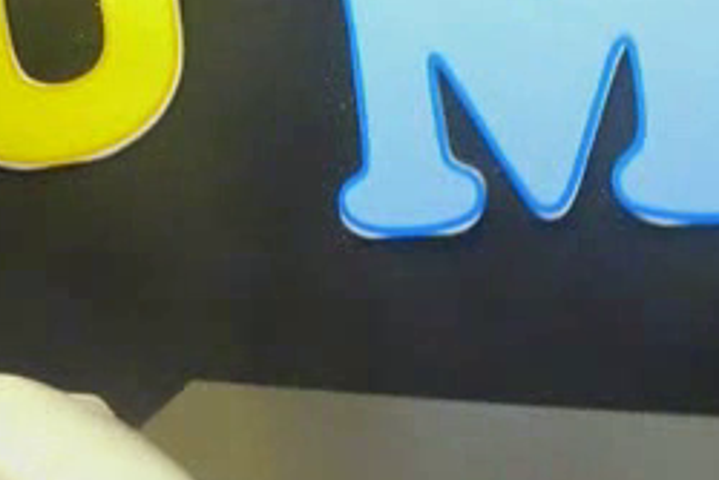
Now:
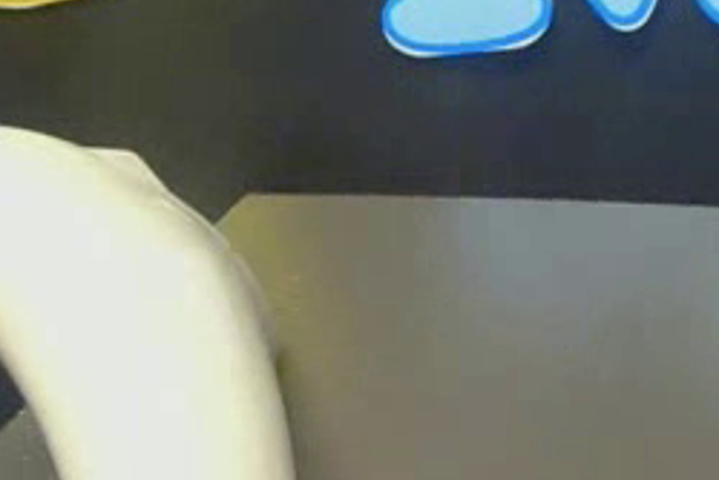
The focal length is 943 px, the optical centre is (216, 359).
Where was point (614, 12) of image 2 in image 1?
[539, 202]
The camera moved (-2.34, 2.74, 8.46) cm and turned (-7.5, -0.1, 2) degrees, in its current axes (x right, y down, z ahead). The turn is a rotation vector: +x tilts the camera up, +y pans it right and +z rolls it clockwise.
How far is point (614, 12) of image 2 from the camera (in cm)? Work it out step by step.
In image 1: (539, 202)
Lens distortion: too large to triangulate
Estimated depth: about 48.5 cm
